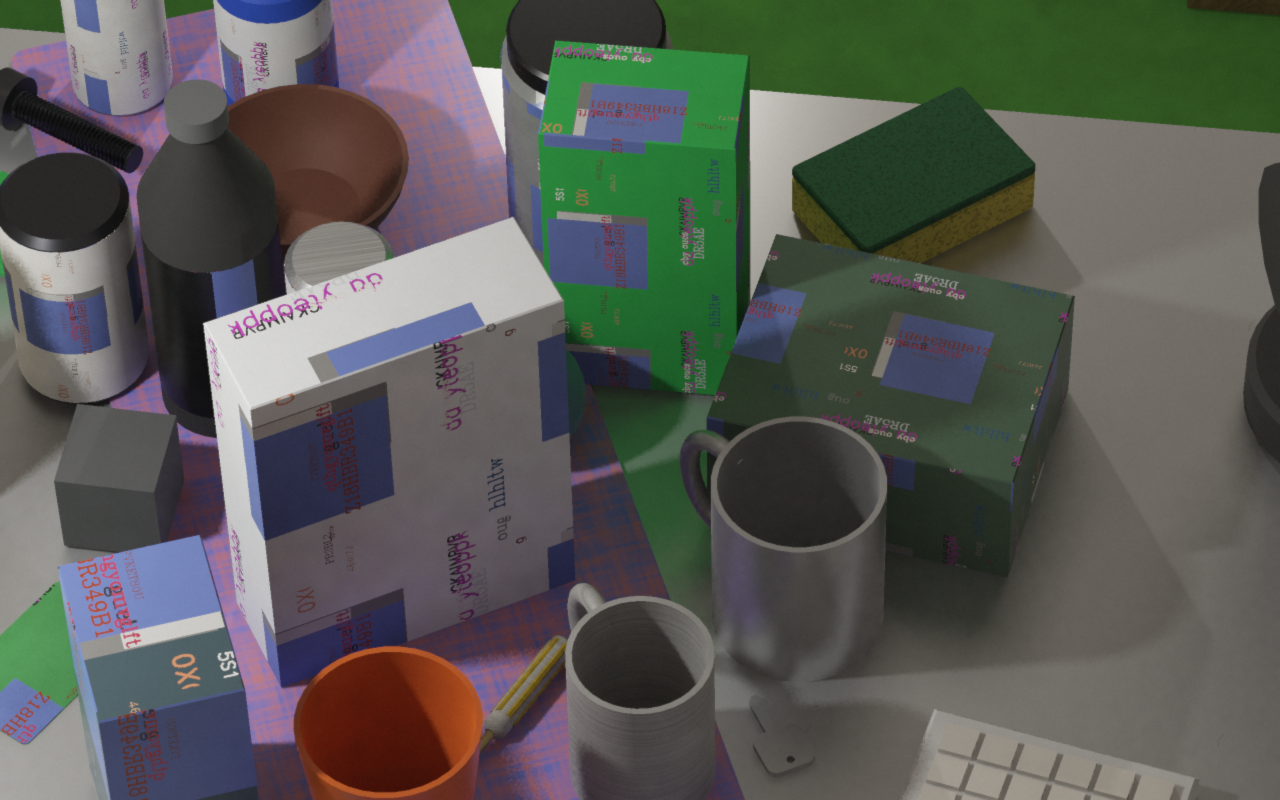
is the card at (36, 668) closer than 4 feet to the camera
Yes or no?
no

Quick check: how far is the point at (651, 579) from the point at (75, 179)? Round it. Reply in plain English.
Estimated: 1 foot.

How far back from the lens is the sponge at (916, 182)? Round it. Reply in plain English.
Its depth is about 9 feet.

How far does the point at (75, 179) lie from the point of view of this shot? Round it. Reply in plain English.
9 feet, roughly.

How far does the camera sit from the bolt at (61, 122)? Round it. Reply in plain English.
It's roughly 9 feet from the lens.

How much distance separates the camera from the point at (651, 579)? Round it. Reply in plain English.
Maybe 8 feet.

how far between the bolt at (61, 122) and the card at (36, 668)
Round it. Reply in plain English.
1 foot or so.

Estimate the distance between the camera and the point at (1145, 210). Round it. Reply in plain English.
It's roughly 9 feet from the lens.

